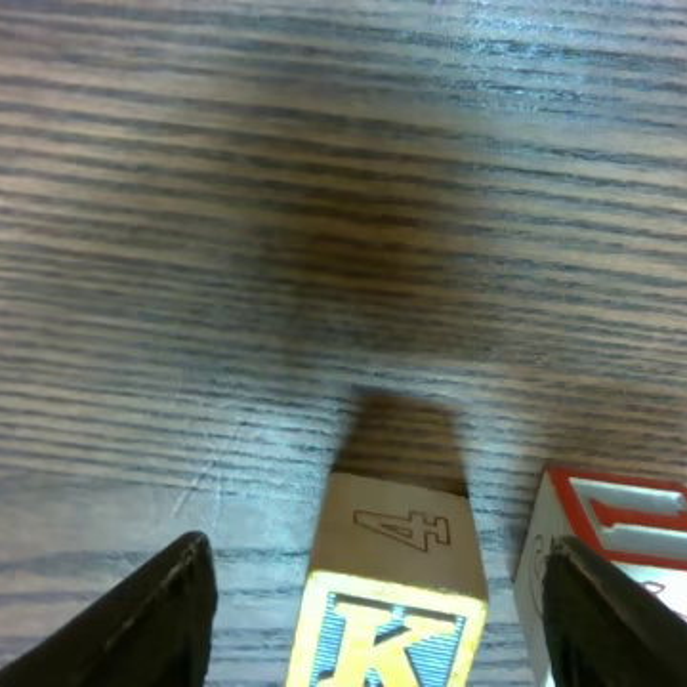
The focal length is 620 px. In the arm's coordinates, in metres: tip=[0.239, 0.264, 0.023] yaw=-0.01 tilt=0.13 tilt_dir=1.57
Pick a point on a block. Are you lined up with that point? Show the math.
Block: at (392, 619)
Going straight down, the gripper lands at: (375, 535)
Gap right in the picture ≈ 0.003 m
Gap up in the picture ≈ -0.011 m
Picture right, in the arm's axes = (cos(yaw), sin(yaw)) = (cos(-0.01), sin(-0.01)) = (1.000, -0.010)
Picture up, in the arm's axes = (-sin(yaw), cos(yaw)) = (0.010, 1.000)
Move = gap right × picture right + gap up × picture up = 0.003 × (1.000, -0.010) + (-0.011) × (0.010, 1.000) = (0.003, -0.011) m
Target = tip + move = (0.239, 0.264) + (0.003, -0.011) = (0.242, 0.253) m
Length of the move = √(0.003² + (-0.011)²) = 0.011 m
Lined up (within 0.02 m)? 0.011 < 0.02, so yes
